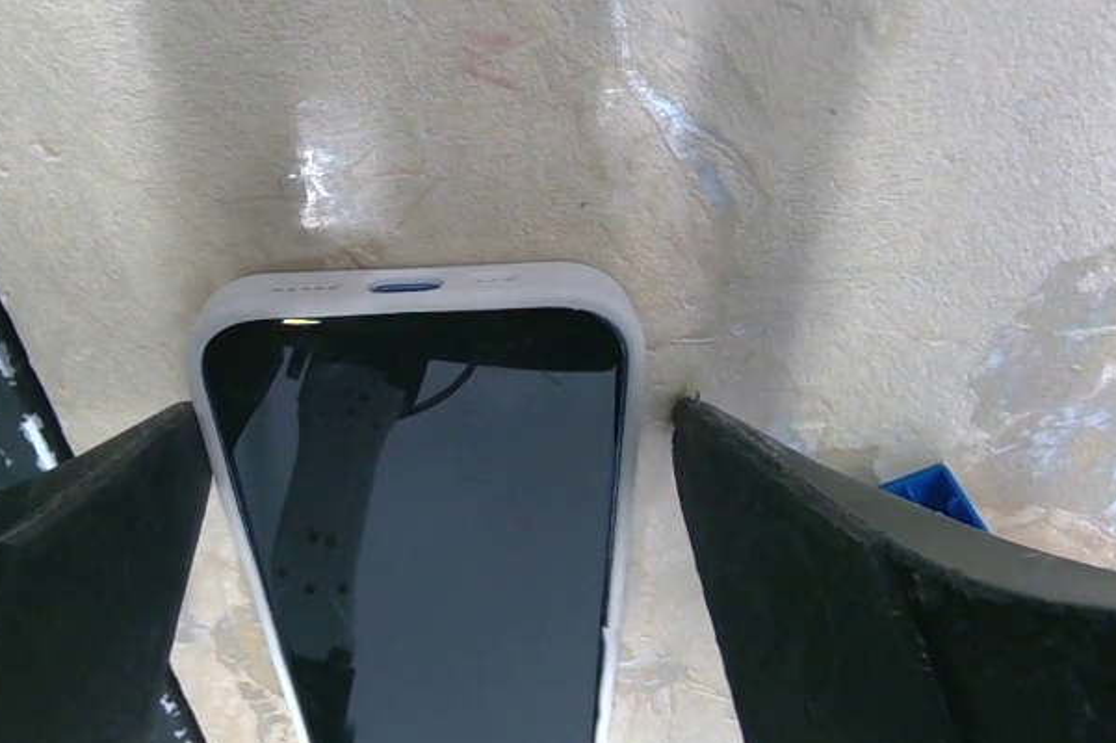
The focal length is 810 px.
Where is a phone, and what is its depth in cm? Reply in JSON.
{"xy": [418, 396], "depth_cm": 13.8}
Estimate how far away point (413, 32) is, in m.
0.112
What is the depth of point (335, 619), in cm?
17.0
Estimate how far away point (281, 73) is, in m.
0.116
